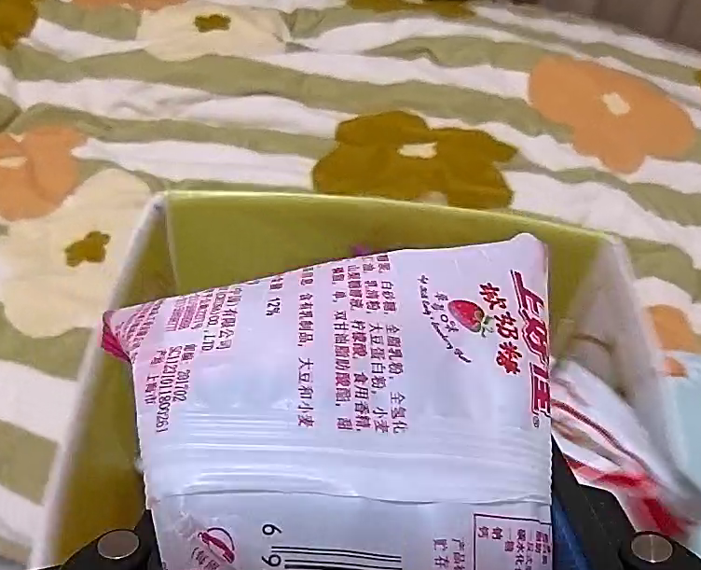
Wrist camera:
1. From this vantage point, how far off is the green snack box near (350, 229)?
12.2 in from the camera.
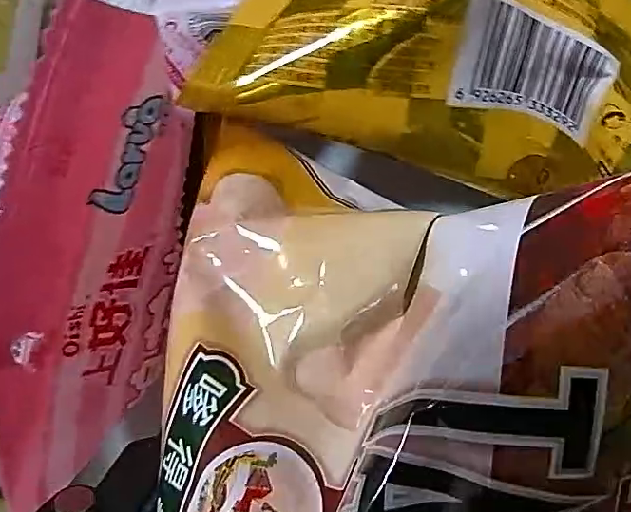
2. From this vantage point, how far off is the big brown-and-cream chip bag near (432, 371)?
2.5 in from the camera.
